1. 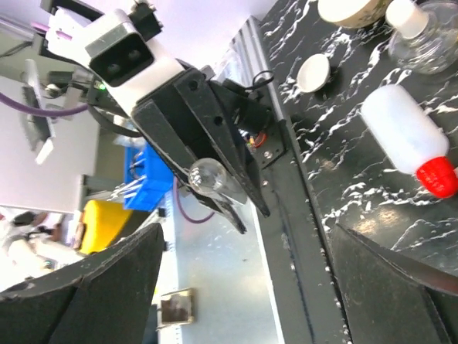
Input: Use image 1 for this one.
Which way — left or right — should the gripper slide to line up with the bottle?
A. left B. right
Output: B.
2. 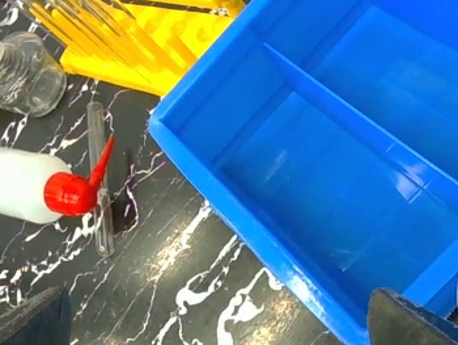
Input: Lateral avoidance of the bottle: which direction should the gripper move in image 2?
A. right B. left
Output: A.
